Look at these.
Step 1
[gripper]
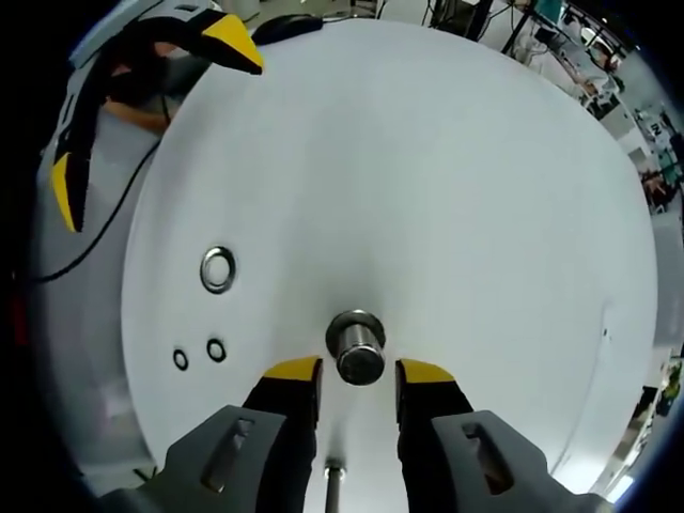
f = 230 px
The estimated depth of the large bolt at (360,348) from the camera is 8 cm.
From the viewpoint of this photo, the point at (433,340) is 14 cm away.
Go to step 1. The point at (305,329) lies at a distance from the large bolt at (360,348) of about 7 cm.
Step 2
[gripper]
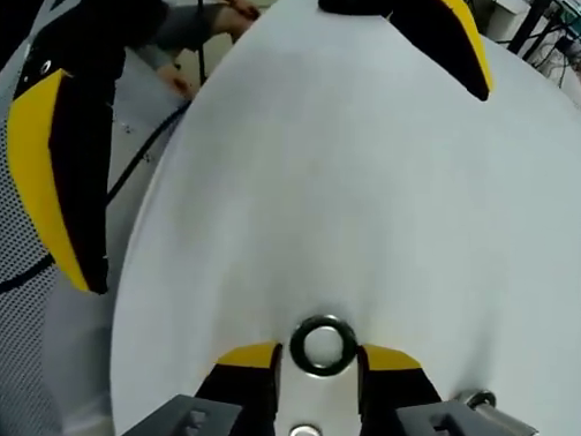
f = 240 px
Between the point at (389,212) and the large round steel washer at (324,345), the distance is 8 cm.
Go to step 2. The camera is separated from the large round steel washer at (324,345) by 11 cm.
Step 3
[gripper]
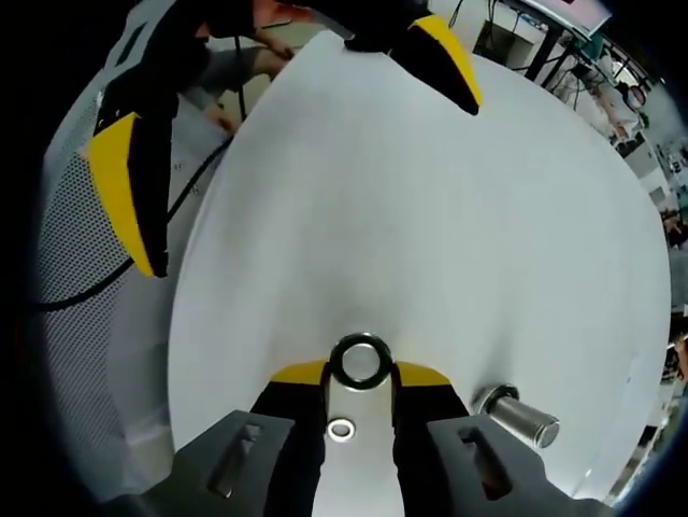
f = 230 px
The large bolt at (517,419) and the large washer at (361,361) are 10 cm apart.
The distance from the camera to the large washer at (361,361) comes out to 13 cm.
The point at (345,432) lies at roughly 12 cm from the camera.
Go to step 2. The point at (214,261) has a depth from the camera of 13 cm.
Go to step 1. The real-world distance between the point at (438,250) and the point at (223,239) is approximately 16 cm.
